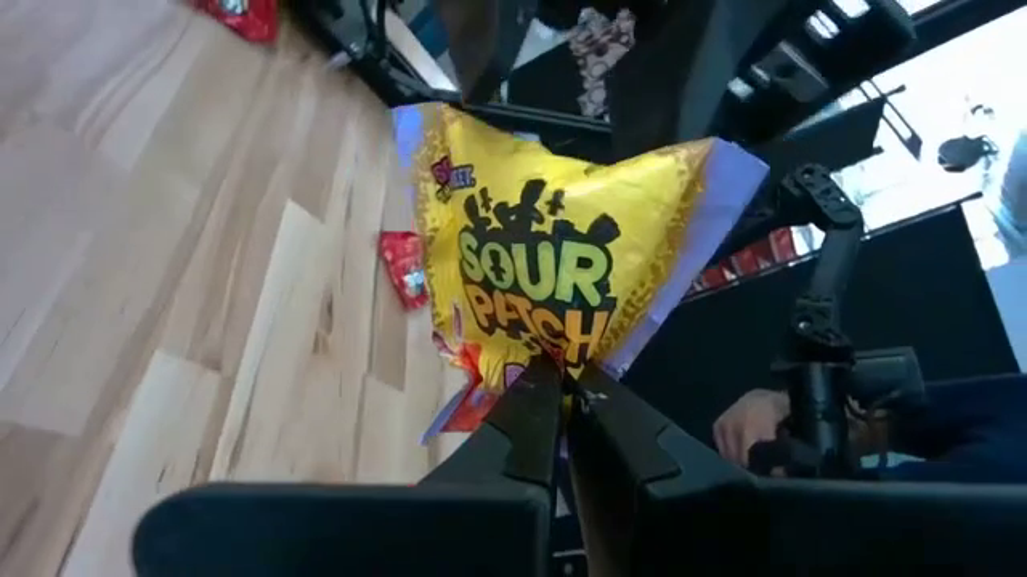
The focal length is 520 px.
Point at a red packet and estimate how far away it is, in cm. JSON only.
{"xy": [397, 242], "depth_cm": 45.3}
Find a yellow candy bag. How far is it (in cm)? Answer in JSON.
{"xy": [572, 242], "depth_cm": 9.3}
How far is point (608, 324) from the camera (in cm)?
9.5
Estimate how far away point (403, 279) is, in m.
0.445
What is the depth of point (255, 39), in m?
0.393
